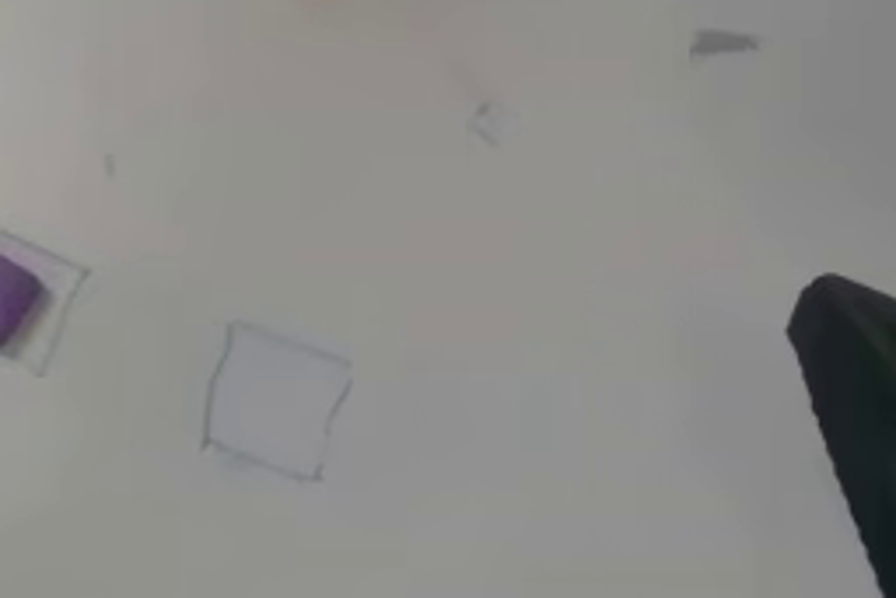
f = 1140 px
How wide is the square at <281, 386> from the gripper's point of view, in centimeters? 4.9
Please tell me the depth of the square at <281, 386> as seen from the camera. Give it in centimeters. 43.3
